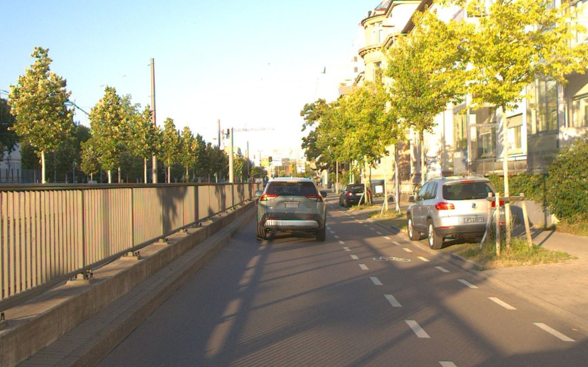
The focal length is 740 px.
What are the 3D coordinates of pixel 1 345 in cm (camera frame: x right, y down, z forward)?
(-202, 107, 516)

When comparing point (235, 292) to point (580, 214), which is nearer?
point (235, 292)

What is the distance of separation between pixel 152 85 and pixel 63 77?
2397 centimetres

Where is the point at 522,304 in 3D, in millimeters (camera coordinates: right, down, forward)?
(3063, 1547, 9829)

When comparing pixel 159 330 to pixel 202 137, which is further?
pixel 202 137

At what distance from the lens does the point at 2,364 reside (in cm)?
517

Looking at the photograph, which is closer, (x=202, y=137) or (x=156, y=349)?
(x=156, y=349)

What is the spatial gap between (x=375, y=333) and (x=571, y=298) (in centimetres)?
360

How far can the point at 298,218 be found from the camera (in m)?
18.7

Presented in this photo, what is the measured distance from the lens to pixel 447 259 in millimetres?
15720

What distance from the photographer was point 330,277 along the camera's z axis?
12.2 meters

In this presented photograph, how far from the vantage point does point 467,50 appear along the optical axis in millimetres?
14724

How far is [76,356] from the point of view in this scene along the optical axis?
5877mm

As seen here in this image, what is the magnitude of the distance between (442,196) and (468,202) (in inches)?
27.1

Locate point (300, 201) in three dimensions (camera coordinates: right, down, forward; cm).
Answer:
(16, 45, 1868)

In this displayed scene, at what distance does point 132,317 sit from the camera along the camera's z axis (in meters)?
7.75

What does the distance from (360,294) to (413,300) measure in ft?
2.76

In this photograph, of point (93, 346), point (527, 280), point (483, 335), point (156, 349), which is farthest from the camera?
point (527, 280)

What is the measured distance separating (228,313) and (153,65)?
4580 cm

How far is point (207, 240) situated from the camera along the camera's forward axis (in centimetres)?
1740

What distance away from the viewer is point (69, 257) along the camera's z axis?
7.36 metres

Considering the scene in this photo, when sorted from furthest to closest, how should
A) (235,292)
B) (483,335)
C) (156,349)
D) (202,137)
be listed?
(202,137)
(235,292)
(483,335)
(156,349)

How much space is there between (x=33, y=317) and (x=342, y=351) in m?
2.75
